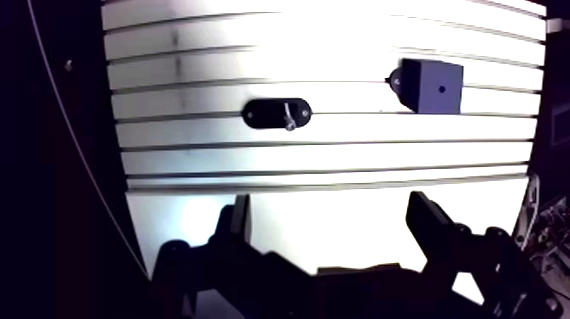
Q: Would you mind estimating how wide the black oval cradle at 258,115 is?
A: 0.045 meters
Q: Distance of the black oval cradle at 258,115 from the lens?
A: 0.481 meters
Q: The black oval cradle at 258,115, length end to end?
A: 0.108 meters
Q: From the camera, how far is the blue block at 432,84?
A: 0.406 meters
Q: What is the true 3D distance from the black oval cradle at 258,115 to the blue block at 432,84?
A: 0.258 meters
